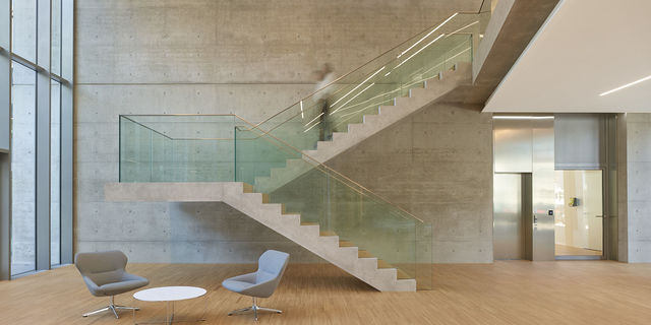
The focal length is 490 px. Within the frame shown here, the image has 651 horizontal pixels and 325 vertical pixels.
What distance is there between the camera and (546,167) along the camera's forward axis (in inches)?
468

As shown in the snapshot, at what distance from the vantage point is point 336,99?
10.1 metres

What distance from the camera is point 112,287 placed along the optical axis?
6625 millimetres

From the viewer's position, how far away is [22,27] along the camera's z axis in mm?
10555

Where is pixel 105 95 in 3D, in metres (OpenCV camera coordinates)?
(-5.25, -1.59, 11.68)

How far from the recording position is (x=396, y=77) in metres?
10.1

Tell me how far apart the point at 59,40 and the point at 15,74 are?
1.68 meters

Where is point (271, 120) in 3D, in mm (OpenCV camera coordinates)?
(-1052, -816, 9477)

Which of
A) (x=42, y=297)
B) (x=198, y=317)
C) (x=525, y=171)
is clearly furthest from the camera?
(x=525, y=171)

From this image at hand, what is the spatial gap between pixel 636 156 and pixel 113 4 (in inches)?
515

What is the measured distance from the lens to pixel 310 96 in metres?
10.1

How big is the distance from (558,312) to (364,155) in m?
5.80

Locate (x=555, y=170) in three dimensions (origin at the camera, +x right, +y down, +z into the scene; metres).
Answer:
(5.67, 0.19, 12.07)

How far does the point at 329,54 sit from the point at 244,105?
2366 millimetres

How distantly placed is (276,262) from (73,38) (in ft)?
26.9

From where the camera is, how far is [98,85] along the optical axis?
1169cm

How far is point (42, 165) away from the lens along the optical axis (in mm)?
10594

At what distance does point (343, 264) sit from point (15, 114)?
7631mm

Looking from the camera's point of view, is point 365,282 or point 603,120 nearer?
point 365,282

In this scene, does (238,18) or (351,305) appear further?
(238,18)

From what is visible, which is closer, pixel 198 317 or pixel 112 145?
pixel 198 317

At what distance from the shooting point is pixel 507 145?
11.9 metres

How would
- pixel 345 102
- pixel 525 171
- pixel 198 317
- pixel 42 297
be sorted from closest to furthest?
pixel 198 317 → pixel 42 297 → pixel 345 102 → pixel 525 171
